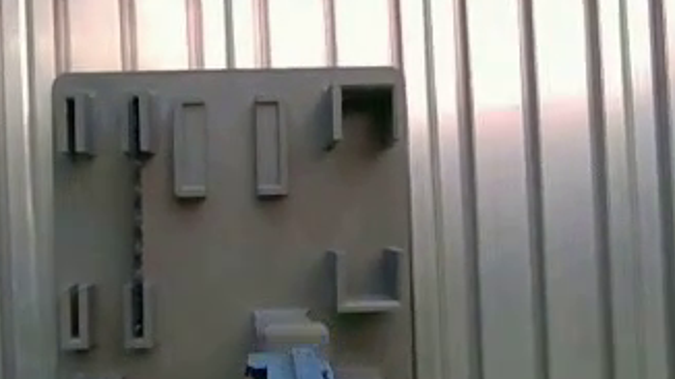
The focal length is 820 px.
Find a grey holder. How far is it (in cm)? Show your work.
Pixel: (251, 191)
Edges: (57, 260), (407, 252)
Span in the image = sqrt((407 - 57)^2 + (260 - 252)^2) = 350 px
Physical span ≈ 20.0 cm
Distance from the camera = focal length * physical span / span in the image = 820 * 20.0 / 350 = 46.9 cm
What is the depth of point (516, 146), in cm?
48.8
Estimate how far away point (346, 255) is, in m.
0.48
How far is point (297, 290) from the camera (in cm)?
47.6
